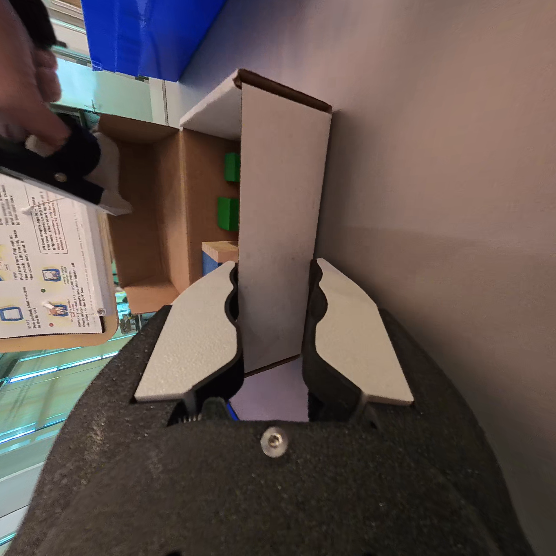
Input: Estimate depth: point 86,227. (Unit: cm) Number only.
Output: 37
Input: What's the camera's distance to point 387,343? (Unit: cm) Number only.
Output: 8
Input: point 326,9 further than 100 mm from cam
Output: yes
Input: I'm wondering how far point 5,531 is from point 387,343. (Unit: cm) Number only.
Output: 398
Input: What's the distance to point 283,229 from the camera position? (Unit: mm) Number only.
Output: 123
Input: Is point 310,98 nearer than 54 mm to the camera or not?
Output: no
